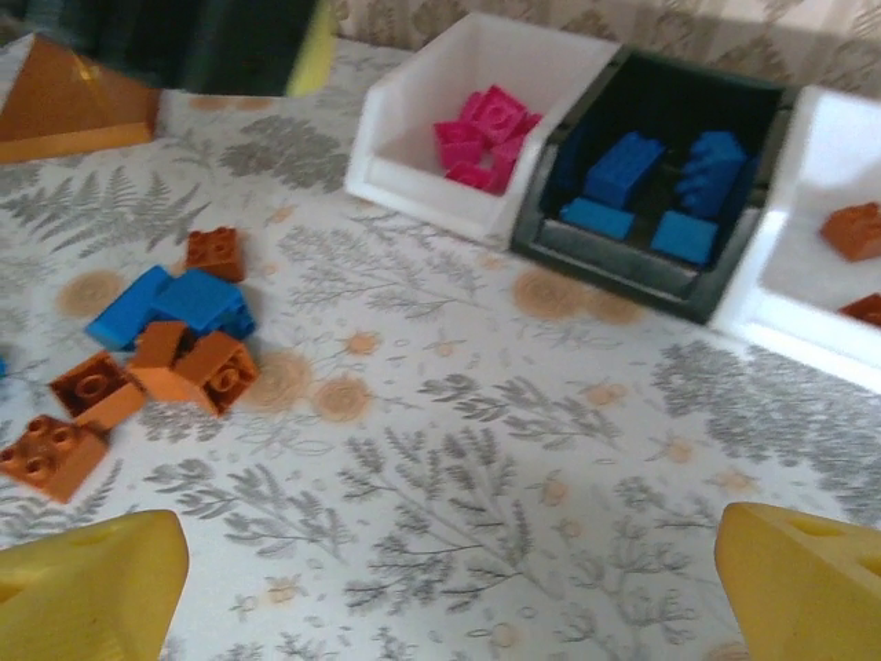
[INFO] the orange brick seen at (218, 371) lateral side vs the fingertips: left
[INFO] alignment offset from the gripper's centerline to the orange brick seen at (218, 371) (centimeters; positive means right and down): -11.7, 6.5
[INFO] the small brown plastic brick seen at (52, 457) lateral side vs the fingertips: left
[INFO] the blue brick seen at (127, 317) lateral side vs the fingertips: left
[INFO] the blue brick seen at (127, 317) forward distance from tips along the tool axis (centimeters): 20.0
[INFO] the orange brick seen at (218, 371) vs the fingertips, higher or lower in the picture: higher
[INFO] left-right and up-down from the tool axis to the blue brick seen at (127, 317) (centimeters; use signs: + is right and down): -17.4, 4.6
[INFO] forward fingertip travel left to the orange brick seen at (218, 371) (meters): 0.174
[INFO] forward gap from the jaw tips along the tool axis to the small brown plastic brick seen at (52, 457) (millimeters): 133
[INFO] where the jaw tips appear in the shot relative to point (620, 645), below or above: above
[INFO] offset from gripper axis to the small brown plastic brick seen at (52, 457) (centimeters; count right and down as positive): -18.4, 8.8
